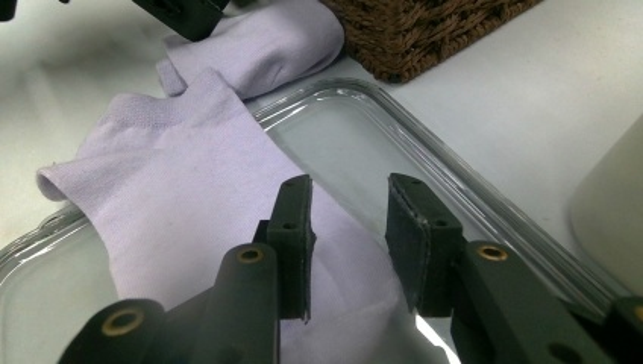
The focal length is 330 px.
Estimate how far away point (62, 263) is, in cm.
13.9
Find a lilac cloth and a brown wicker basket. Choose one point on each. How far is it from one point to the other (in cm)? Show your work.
Lilac cloth: at (269, 46), depth ≈ 16.2 cm
Brown wicker basket: at (405, 34), depth ≈ 14.6 cm
Offset in the image plane ≈ 6.3 cm
Depth offset = 16.2 - 14.6 = 1.6 cm
Total distance = √(offset in the image plane² + depth offset²) = √(6.3² + 1.6²) = 6.5 cm
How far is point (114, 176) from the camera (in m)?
0.137
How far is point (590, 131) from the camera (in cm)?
14.1
